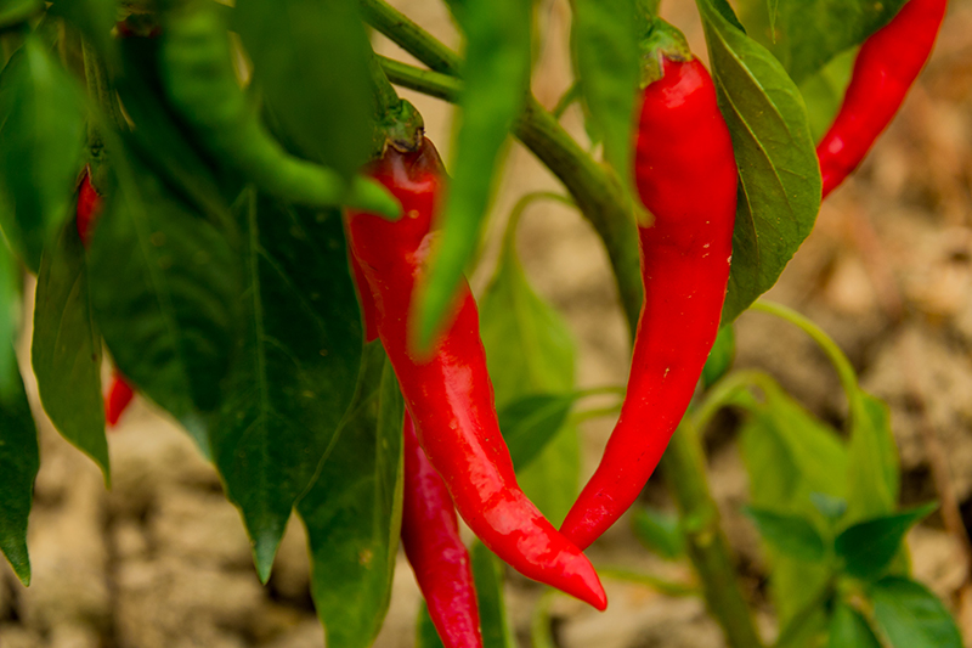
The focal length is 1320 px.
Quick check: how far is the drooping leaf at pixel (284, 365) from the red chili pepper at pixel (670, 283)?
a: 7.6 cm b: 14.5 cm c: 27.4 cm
a
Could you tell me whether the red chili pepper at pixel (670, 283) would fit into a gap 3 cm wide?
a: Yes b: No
a
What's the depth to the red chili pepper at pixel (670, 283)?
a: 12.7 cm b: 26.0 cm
b
